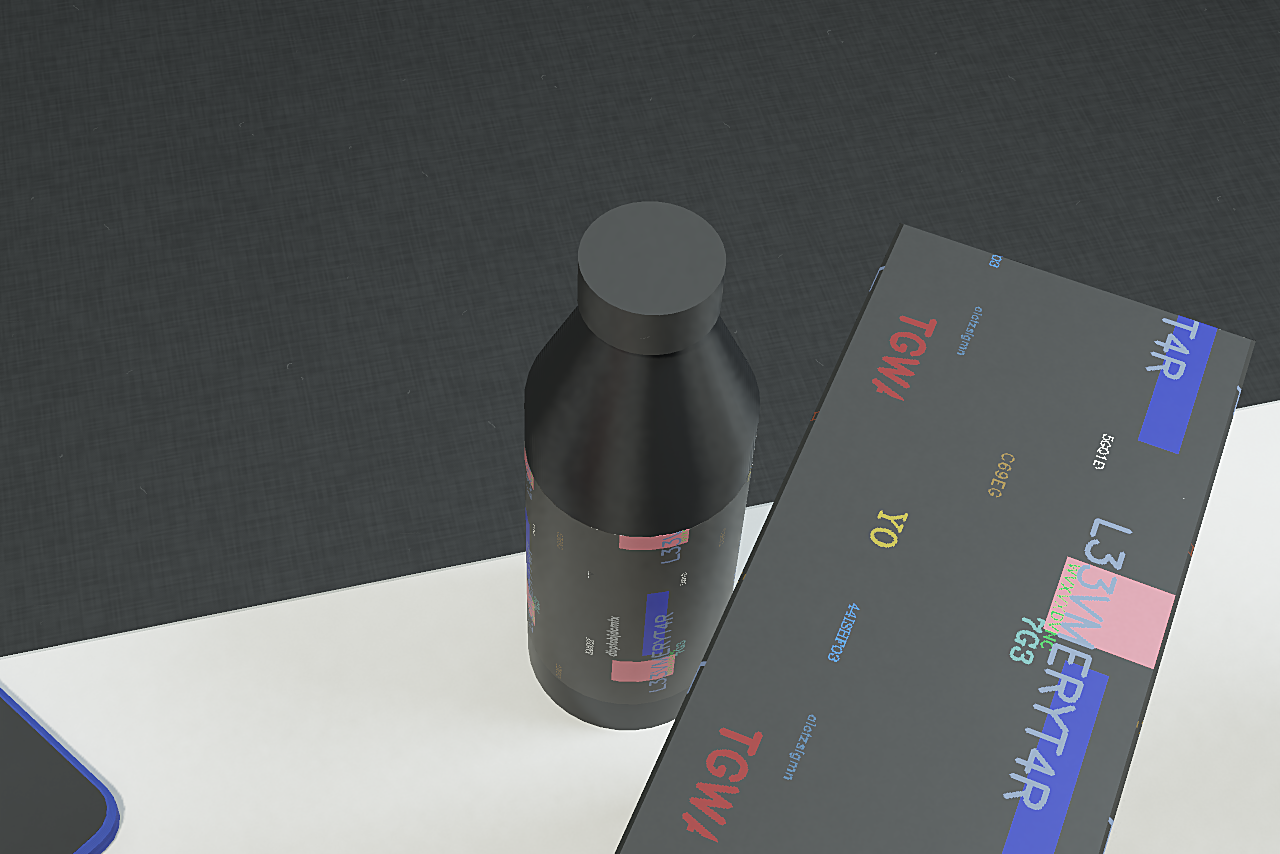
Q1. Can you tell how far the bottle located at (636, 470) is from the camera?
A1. Approximately 416 millimeters.

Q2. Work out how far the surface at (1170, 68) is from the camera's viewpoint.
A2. Approximately 1588 millimeters.

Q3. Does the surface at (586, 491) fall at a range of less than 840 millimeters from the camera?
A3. Yep.

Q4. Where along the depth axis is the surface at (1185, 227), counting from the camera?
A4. Approximately 1489 millimeters.

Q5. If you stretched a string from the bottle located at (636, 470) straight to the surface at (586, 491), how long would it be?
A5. Approximately 14 millimeters.

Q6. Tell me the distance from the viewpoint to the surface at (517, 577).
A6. Approximately 536 millimeters.

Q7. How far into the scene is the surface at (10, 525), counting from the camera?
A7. Approximately 1296 millimeters.

